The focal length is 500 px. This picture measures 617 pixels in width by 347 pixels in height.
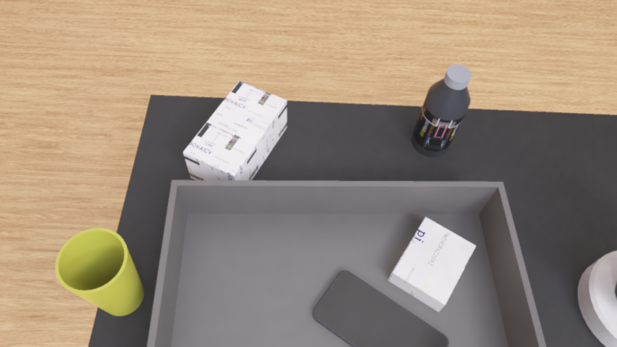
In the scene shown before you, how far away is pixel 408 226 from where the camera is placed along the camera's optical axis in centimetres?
64.8

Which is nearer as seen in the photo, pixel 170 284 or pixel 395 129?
pixel 170 284

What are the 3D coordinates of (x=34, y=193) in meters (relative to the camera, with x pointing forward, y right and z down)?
(1.364, -0.753, 0.054)

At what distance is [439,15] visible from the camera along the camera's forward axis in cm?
181.5

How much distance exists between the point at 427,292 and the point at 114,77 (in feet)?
4.438

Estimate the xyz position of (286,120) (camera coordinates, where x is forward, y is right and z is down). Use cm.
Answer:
(71.2, -3.2, -7.6)

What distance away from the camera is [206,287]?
59.4 centimetres

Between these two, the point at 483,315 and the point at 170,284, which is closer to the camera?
the point at 170,284

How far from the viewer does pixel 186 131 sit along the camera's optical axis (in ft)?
2.355

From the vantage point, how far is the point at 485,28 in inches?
70.39

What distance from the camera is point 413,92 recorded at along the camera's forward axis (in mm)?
1613

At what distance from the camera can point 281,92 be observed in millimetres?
1591

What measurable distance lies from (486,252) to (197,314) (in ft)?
1.200

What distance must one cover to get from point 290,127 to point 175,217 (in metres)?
0.231

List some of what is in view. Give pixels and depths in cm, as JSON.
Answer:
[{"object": "phone", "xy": [371, 317], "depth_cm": 57.5}, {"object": "box", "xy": [237, 135], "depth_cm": 64.0}, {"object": "bottle", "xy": [442, 112], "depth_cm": 62.9}]

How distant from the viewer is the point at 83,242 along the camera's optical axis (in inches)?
20.31

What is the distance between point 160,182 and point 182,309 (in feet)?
0.594

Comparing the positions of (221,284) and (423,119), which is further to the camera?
(423,119)
